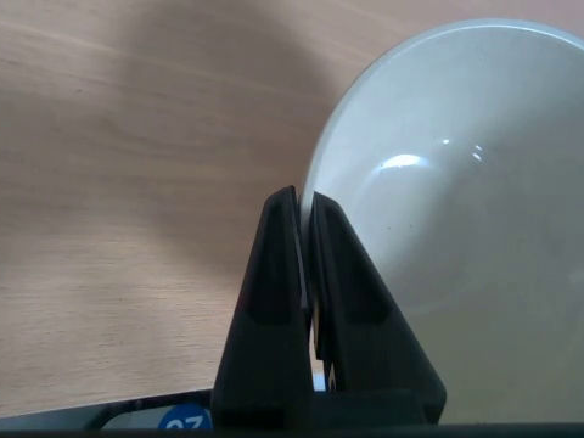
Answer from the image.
please estimate depth for the surface at <116, 208>
(in inches) Leave out the unit.
6.7
What's the camera depth reading for the surface at <5, 39> in inches? Leave out the unit.
6.1
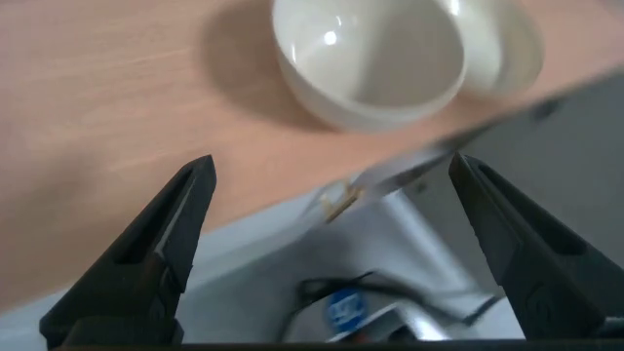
please estimate depth for the surface at <415, 238>
(in inches) Leave out the unit.
44.1
What's the camera depth reading for the surface at <369, 295> in inches? Leave out the unit.
30.0
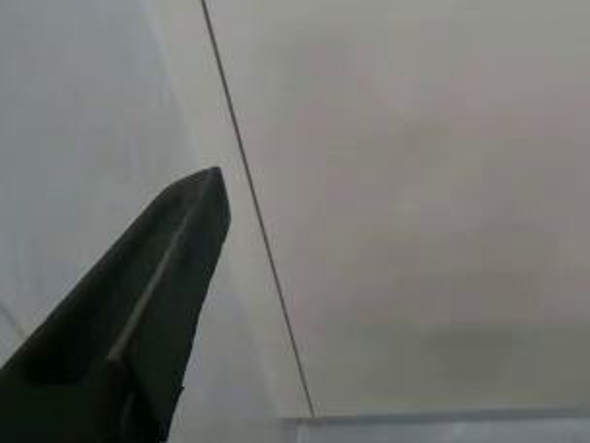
please estimate depth for the surface at <511, 123>
(in inches) Leave out the unit.
16.6
What's the camera depth reading for the surface at <138, 183> in inches? Leave out the unit.
15.5
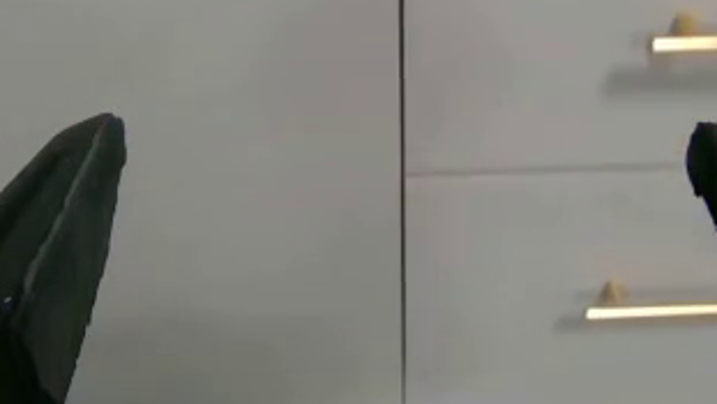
please estimate depth for the surface at <439, 125>
(in inches) Leave out the unit.
16.9
What's the camera depth reading for the surface at <406, 386> in inches? Leave out the unit.
24.7
